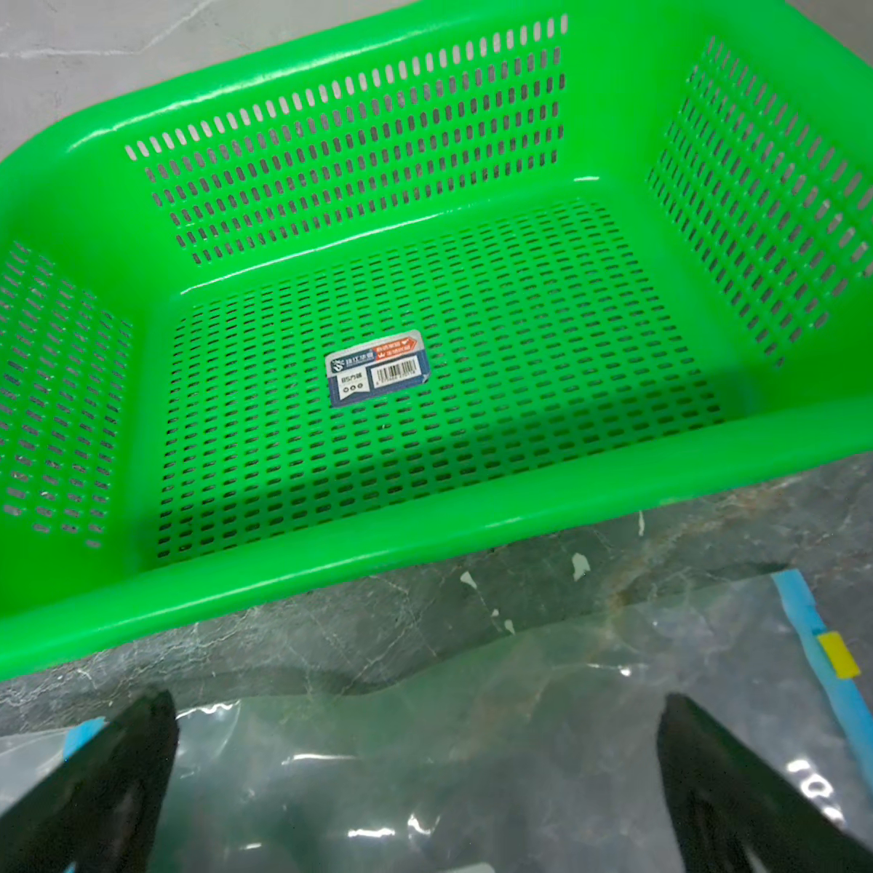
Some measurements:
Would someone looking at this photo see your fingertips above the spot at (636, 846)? yes
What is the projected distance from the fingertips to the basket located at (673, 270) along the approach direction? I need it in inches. 8.0 inches
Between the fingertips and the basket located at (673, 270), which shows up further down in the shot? the fingertips
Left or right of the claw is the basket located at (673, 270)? right
